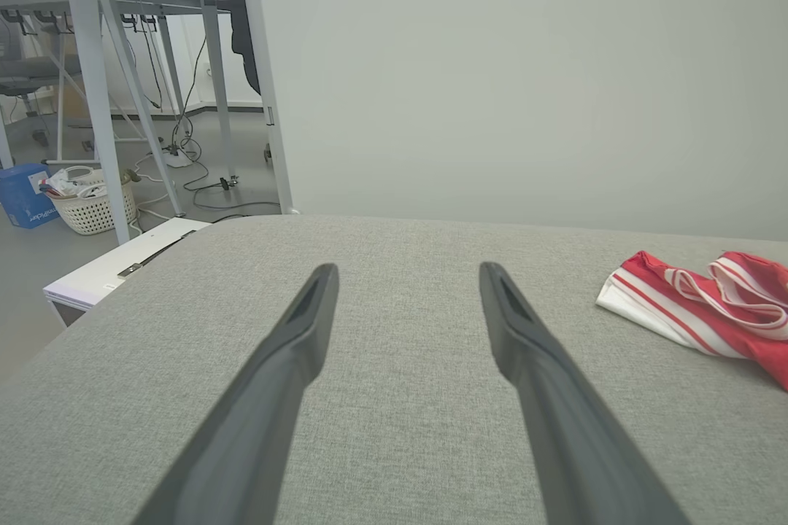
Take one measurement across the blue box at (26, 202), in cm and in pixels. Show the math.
True span ~ 21.7 cm
Edge pixels: (16, 166), (34, 227)
Apparent span = sqrt((34 - 16)**2 + (227 - 166)**2) = 64 px
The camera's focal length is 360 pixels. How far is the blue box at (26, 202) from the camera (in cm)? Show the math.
Distance from the camera = focal length * true span / apparent span = 360 * 21.7 / 64 = 122.1 cm
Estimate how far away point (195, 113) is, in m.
2.67
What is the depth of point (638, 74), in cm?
54.0
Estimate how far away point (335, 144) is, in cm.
68.7
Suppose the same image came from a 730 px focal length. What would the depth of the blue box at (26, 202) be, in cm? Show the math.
Distance from the camera = focal length * true span / apparent span = 730 * 21.7 / 64 = 247.5 cm
